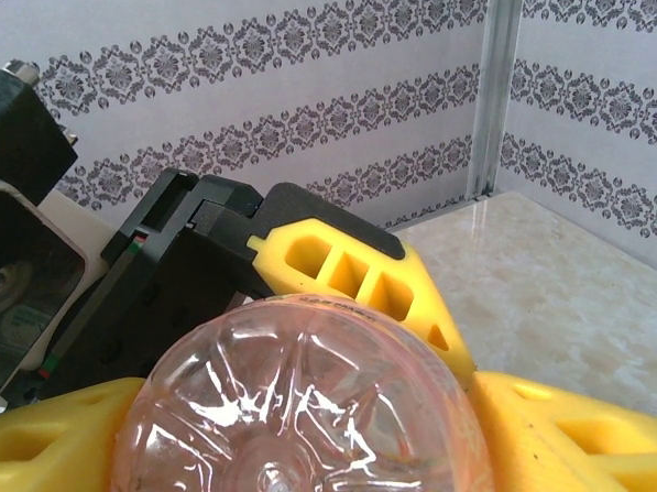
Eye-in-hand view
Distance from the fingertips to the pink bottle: 14 mm.
